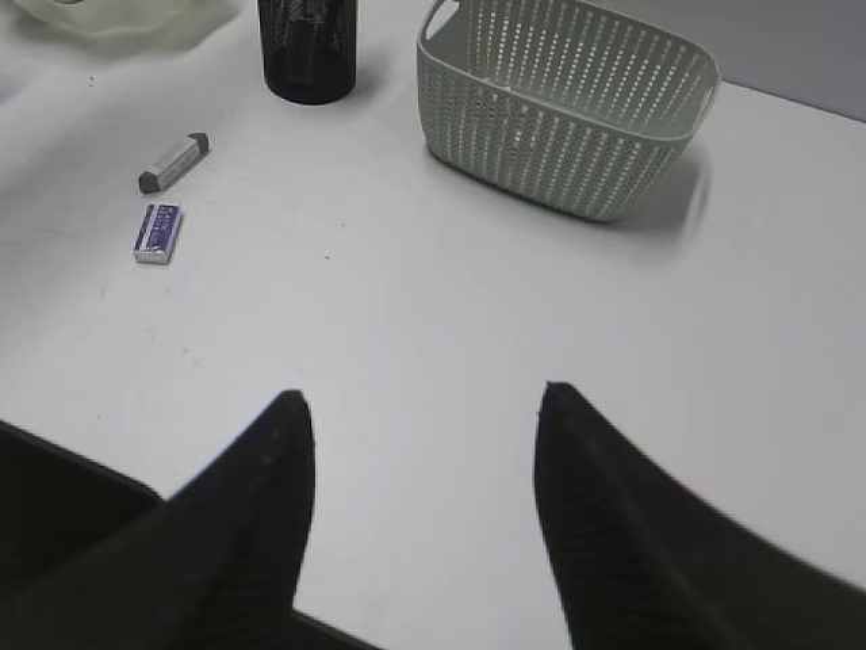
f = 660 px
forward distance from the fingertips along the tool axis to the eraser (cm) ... 32.0
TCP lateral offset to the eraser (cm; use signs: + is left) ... 17.1
